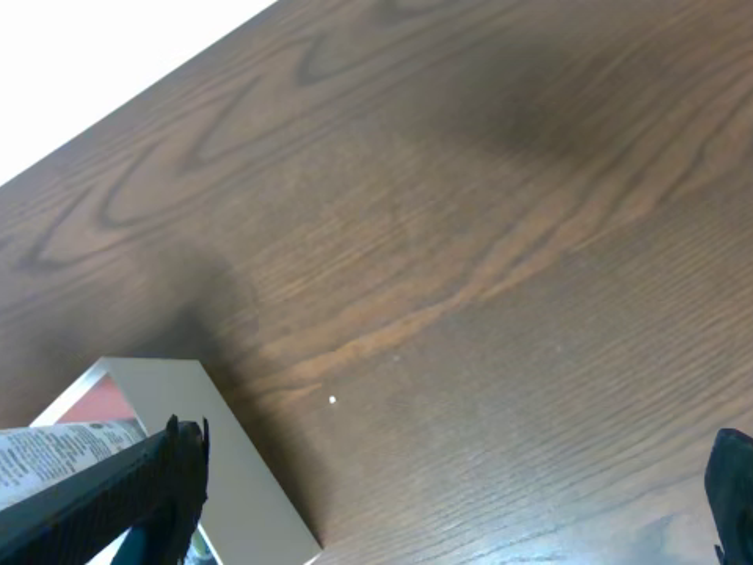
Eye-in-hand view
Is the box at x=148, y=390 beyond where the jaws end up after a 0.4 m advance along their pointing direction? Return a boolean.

false

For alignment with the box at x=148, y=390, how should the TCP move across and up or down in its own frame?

left by 0.218 m, then down by 0.147 m

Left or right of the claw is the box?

left

